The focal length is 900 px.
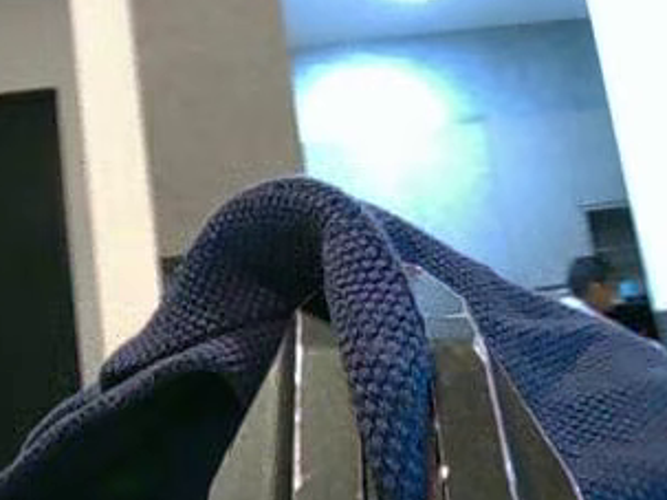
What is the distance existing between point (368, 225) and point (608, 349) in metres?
0.045

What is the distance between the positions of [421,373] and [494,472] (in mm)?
11

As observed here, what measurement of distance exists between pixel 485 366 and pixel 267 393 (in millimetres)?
19

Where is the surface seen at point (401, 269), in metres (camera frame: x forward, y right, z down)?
(0.087, 0.006, 0.002)

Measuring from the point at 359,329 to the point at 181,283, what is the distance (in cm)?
3.4

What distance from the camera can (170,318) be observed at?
0.108 m

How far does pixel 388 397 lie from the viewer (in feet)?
0.246

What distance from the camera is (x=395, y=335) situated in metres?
0.079

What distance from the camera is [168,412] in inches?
4.21

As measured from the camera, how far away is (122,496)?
112mm

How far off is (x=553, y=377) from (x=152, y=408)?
0.049 meters

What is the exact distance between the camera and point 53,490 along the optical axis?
0.110 m

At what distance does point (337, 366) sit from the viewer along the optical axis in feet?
0.261

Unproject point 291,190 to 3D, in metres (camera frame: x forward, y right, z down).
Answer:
(0.101, -0.005, -0.007)

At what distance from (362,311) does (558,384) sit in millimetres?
39

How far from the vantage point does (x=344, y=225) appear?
94 millimetres

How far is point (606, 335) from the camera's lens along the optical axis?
124 millimetres

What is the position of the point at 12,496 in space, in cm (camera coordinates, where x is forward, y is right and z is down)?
(11.1, -4.0, 3.0)
